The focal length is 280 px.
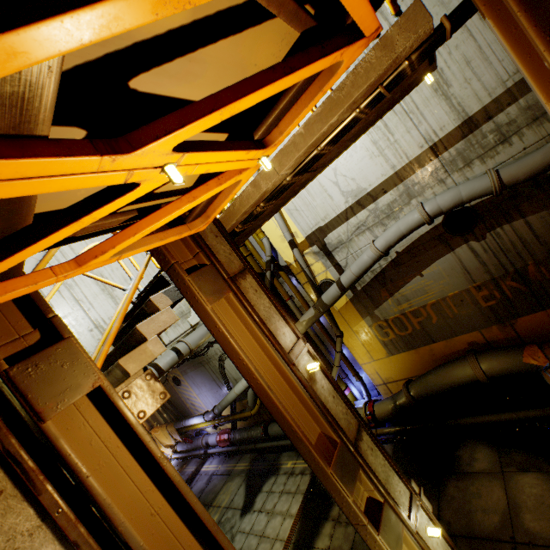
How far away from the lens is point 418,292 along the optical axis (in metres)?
8.96

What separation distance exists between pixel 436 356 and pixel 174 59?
1080 centimetres

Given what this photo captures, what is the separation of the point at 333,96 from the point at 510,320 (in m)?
8.65

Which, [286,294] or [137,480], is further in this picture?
[286,294]

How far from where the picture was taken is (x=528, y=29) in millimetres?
1318

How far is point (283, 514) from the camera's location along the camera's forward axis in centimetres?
971

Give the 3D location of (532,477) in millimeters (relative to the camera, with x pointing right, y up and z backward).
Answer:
(5802, -4562, -6199)

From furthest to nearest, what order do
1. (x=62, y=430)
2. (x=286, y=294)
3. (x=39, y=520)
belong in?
(x=286, y=294), (x=62, y=430), (x=39, y=520)

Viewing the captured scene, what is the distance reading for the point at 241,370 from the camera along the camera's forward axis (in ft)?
11.3

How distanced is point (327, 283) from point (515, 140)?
6.40 meters

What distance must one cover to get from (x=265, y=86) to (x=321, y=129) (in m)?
1.73

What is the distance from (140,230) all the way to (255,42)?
61.7 inches

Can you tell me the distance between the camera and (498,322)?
8156mm

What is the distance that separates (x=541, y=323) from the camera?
7648 mm

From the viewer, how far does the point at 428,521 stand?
4305 millimetres

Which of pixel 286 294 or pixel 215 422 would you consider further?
pixel 215 422

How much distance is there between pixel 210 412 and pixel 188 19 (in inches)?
708

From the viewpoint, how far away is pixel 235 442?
16.0m

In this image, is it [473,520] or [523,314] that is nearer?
[473,520]

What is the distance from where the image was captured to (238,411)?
16.9m

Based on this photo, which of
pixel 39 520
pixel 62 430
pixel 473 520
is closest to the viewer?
pixel 39 520

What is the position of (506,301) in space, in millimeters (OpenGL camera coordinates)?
(6612, -748, -7852)

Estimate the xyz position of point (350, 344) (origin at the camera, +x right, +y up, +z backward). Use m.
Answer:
(3.01, -2.77, -11.02)
